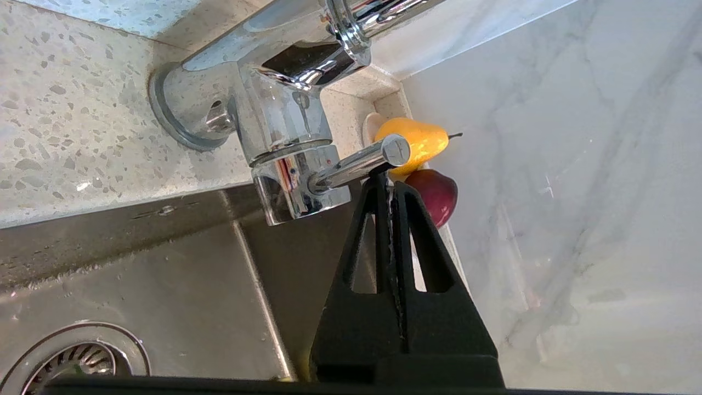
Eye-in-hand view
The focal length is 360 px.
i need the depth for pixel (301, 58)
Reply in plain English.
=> The range from the camera to pixel (301, 58) is 7.9 in.
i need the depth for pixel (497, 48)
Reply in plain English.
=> The range from the camera to pixel (497, 48) is 19.5 in.
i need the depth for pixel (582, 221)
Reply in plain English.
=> The range from the camera to pixel (582, 221) is 19.0 in.
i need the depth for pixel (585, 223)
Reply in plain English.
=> The range from the camera to pixel (585, 223) is 18.9 in.
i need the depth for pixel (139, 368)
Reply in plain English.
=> The range from the camera to pixel (139, 368) is 13.2 in.
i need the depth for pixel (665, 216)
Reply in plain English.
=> The range from the camera to pixel (665, 216) is 17.5 in.
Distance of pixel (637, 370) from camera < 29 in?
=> Yes
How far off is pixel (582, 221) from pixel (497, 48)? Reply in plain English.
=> The distance from pixel (497, 48) to pixel (582, 221) is 10.6 in.
